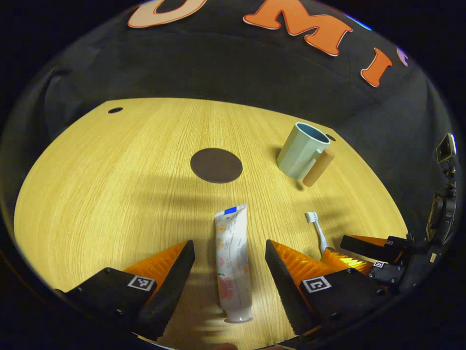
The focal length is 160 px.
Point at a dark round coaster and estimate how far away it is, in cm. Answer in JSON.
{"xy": [215, 165], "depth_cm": 27.4}
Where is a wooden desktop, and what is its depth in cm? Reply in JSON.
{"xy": [114, 184], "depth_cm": 19.8}
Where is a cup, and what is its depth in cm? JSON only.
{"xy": [303, 150], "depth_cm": 24.8}
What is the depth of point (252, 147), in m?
0.35
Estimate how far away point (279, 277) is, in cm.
9.7
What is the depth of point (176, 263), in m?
0.10
